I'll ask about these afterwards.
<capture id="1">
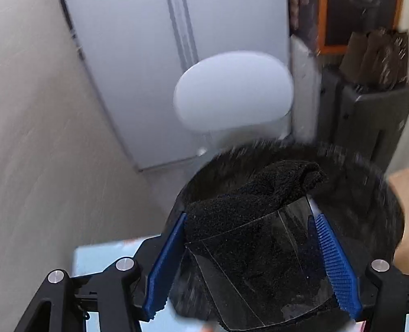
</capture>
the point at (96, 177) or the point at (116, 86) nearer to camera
the point at (96, 177)
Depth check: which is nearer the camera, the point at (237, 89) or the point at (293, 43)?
the point at (237, 89)
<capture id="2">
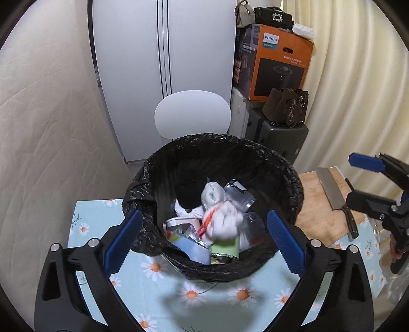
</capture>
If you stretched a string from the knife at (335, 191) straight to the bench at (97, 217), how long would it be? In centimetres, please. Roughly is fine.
74 centimeters
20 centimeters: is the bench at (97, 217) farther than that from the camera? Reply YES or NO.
YES
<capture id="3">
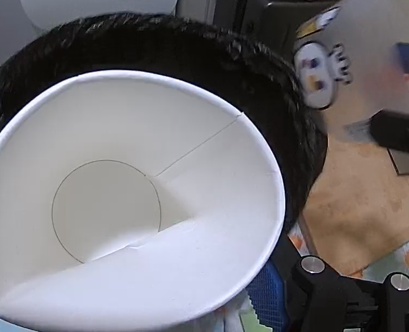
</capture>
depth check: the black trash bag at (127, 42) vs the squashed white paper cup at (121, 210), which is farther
the black trash bag
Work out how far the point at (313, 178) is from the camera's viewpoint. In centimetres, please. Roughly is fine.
22 centimeters
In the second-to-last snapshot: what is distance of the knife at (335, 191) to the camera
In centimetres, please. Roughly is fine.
38 centimeters
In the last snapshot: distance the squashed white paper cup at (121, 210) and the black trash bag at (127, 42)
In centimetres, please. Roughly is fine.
22 centimeters
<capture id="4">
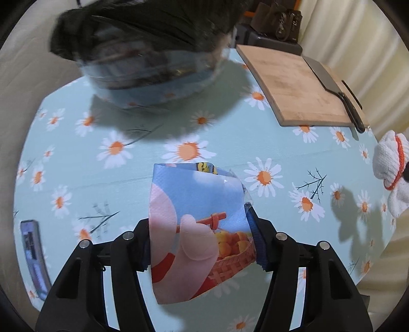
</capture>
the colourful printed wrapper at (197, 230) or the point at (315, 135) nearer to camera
the colourful printed wrapper at (197, 230)
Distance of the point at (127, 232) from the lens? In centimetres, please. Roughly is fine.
8 centimeters
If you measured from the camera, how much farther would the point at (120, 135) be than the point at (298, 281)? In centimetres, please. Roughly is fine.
7 centimeters
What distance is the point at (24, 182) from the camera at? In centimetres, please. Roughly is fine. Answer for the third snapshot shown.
8 centimeters
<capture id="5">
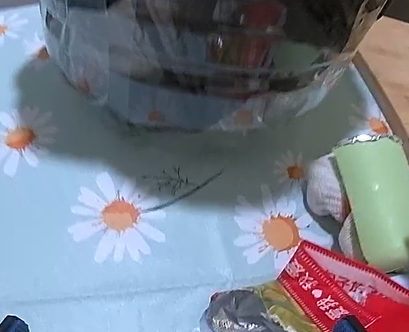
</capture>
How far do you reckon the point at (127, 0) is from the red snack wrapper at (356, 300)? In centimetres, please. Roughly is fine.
19 centimeters
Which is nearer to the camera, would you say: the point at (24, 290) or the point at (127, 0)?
the point at (127, 0)
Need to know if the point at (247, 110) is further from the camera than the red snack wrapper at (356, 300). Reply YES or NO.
YES
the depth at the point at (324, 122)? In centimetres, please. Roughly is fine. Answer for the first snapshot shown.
107 centimeters
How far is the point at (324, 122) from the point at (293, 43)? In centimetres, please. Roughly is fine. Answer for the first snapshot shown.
43 centimeters
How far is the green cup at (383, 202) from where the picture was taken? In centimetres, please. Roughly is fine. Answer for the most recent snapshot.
21 centimeters
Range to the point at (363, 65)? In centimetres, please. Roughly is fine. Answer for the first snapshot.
73 centimeters
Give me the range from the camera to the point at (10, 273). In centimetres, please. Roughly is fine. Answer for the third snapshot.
7 centimeters
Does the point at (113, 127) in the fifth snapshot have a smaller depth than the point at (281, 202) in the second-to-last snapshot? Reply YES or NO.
NO
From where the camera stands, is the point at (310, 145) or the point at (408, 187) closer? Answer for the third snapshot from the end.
the point at (310, 145)
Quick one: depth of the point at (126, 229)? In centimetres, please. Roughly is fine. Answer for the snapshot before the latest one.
16 centimeters
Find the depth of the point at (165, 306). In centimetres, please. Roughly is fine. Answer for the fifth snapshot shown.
20 centimeters
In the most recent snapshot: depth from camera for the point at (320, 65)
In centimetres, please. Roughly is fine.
20 centimeters
